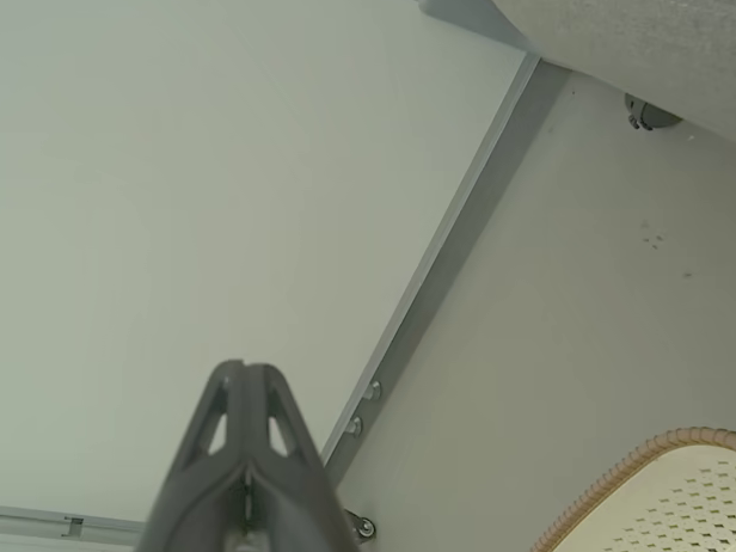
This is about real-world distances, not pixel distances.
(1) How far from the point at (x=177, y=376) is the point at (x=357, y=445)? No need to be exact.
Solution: Around 38 cm.
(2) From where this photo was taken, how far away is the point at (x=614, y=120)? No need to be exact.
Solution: Around 75 cm.
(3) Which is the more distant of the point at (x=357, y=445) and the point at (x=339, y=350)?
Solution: The point at (x=357, y=445).
